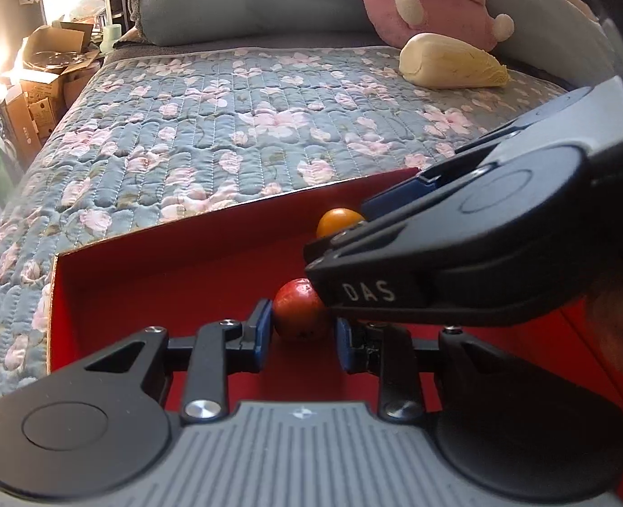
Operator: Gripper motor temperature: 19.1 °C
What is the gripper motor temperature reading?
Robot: 19.1 °C
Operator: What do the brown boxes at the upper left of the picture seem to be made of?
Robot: They seem to be made of cardboard.
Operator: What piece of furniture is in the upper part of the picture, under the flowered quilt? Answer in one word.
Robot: Bed
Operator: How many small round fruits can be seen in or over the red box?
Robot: Two
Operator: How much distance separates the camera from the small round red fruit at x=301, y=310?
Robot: 13.3 cm.
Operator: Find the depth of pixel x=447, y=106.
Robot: 37.9 cm.
